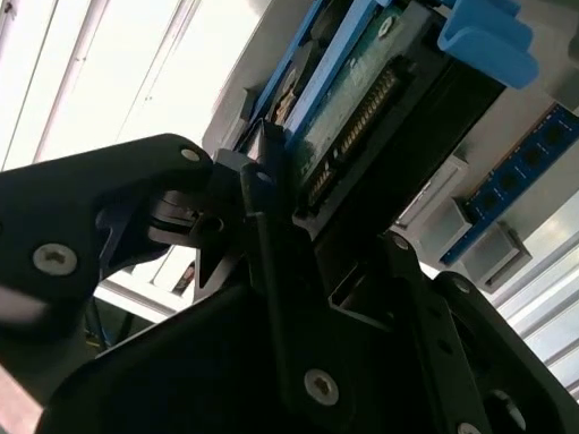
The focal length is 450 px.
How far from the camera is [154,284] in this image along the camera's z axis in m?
0.331

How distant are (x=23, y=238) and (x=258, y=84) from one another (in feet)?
0.616

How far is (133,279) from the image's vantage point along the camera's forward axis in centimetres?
32.8

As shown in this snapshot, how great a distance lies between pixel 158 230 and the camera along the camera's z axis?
10.4 centimetres

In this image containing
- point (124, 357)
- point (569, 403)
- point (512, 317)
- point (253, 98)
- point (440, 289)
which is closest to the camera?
point (124, 357)

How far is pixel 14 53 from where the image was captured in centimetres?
23.7

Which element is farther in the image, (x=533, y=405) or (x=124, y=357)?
(x=533, y=405)

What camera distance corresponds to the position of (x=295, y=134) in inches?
5.82

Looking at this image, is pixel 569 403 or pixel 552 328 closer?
pixel 569 403

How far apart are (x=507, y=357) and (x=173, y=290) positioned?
0.268 m

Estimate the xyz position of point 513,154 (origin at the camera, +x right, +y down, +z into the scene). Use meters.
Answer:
(0.124, -0.035, 0.251)

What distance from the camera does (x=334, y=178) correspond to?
0.370ft

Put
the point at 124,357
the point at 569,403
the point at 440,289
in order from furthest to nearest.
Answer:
the point at 440,289
the point at 569,403
the point at 124,357

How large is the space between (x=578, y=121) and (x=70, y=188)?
23.6 cm

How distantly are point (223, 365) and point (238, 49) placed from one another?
19.9cm

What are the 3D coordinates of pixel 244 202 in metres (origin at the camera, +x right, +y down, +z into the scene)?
(-0.011, -0.004, 0.107)

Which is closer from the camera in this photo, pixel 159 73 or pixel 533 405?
pixel 533 405

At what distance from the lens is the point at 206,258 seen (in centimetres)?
11.2

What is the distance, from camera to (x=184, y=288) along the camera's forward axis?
334 mm

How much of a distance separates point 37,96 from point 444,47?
24.3 centimetres

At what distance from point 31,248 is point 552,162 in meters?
0.244

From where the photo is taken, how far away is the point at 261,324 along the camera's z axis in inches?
3.00

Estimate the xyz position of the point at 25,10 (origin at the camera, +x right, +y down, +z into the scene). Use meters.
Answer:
(-0.139, -0.108, 0.224)
